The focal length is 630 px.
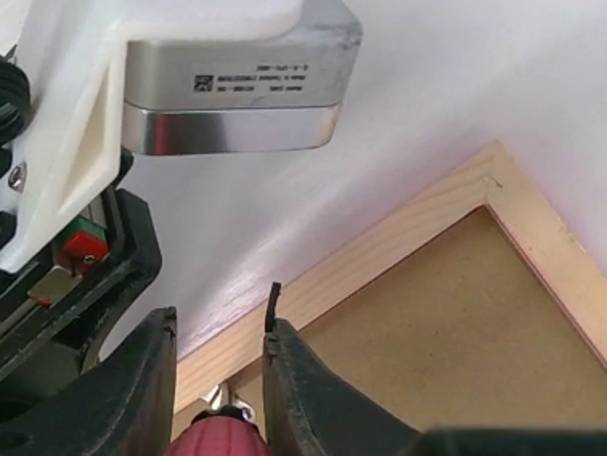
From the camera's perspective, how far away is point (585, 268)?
0.654 ft

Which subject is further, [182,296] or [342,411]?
[182,296]

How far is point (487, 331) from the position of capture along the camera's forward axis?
0.692ft

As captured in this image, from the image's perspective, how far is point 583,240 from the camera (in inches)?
8.39

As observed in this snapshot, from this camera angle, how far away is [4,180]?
11.5cm

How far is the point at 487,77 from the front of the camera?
0.713ft

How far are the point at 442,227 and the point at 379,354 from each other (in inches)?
1.88

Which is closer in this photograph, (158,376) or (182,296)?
(158,376)

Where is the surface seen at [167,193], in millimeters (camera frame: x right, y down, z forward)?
(-50, -13, 230)

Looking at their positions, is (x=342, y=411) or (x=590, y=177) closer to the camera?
(x=342, y=411)

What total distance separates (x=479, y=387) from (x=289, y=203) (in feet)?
0.29

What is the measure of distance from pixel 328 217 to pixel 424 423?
0.250 feet

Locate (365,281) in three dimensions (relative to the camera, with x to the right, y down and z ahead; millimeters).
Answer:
(20, 18, 208)

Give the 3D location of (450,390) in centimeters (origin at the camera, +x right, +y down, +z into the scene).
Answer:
(4.8, 5.4, 21.1)

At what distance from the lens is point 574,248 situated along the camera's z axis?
7.86 inches

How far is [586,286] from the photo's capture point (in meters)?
0.20

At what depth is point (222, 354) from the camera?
0.691ft

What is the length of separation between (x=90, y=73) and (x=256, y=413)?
15.6cm

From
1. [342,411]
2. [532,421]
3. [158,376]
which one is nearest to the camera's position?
[342,411]

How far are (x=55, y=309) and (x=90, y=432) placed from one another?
0.05 m

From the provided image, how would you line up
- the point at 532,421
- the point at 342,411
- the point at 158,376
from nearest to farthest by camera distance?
the point at 342,411 → the point at 158,376 → the point at 532,421

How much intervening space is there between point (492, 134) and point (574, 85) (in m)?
0.03

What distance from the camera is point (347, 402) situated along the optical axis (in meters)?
0.09
